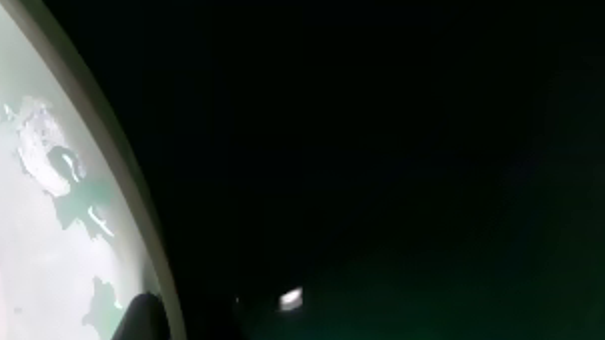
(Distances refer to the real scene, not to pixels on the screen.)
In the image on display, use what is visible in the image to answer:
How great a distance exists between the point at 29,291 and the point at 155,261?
0.027 metres

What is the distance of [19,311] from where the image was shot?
0.105m

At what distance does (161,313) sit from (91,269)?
0.022 m

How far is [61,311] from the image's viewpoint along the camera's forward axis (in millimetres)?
104

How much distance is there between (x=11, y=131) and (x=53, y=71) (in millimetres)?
13

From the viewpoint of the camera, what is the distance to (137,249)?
0.097m

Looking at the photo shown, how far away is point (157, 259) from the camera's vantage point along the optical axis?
0.094 meters

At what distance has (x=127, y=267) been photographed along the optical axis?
0.098 m

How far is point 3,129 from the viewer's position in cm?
9.3

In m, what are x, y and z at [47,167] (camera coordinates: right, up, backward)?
(-0.039, 0.000, -0.095)

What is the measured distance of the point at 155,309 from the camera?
0.085 meters

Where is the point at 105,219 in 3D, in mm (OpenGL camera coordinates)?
(-30, -8, -96)

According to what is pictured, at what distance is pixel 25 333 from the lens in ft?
0.352

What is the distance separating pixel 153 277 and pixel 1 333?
36mm

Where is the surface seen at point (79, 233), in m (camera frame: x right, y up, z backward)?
(-0.035, -0.010, -0.098)

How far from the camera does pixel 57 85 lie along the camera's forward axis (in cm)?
8.9
